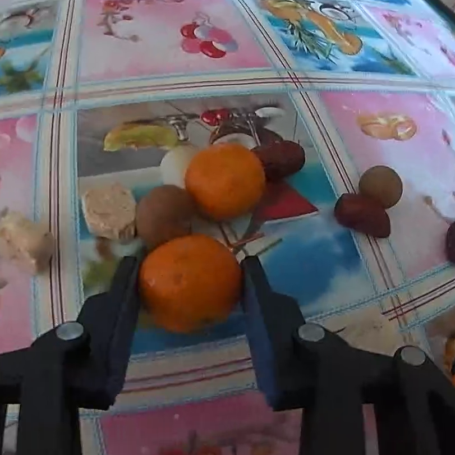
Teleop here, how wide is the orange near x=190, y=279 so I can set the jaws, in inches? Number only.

1.3

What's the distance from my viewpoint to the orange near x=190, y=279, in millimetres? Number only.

101

